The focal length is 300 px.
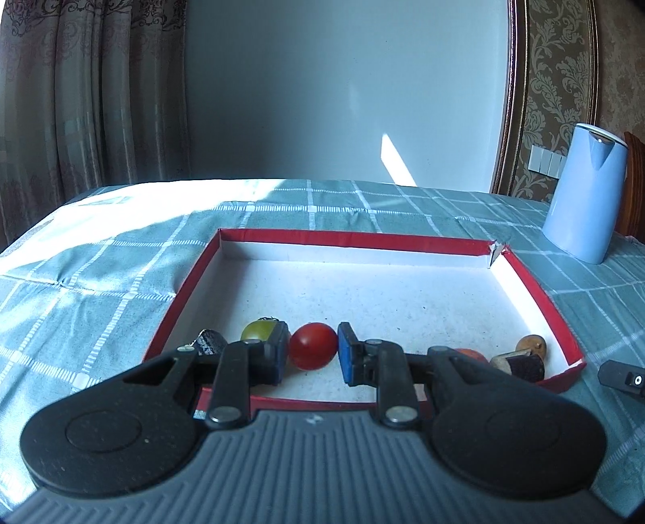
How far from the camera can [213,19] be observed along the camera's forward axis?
0.86 metres

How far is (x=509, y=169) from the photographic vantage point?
81.9cm

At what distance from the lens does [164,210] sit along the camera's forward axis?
42.0cm

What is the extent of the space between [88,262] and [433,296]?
38.2 cm

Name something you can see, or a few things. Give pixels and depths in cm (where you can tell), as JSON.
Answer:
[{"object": "green tomato", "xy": [260, 329], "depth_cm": 18.0}, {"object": "small brown fruit", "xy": [532, 345], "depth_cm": 17.9}, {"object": "orange", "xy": [470, 354]}, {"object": "red tray", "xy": [539, 300], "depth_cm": 22.4}, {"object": "dark stub", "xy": [210, 342], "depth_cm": 16.5}, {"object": "brown stub", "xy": [522, 365], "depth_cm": 15.4}]

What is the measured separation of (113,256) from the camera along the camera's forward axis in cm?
30.1

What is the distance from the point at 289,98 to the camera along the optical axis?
0.98m

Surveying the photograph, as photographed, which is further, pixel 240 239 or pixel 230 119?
pixel 230 119

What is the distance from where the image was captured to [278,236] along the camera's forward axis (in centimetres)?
30.2

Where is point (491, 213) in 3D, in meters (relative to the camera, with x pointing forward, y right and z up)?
(0.496, 0.336, 0.082)

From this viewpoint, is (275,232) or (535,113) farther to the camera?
(535,113)

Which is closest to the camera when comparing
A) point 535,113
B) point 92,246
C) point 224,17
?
point 92,246

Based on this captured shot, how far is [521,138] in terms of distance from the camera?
761mm

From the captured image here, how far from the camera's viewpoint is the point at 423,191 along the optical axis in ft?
1.86

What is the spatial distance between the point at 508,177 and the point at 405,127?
397 mm

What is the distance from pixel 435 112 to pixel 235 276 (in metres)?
0.94

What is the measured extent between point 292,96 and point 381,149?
375 mm

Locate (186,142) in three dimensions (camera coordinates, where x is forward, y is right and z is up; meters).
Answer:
(1.120, -0.537, 0.479)
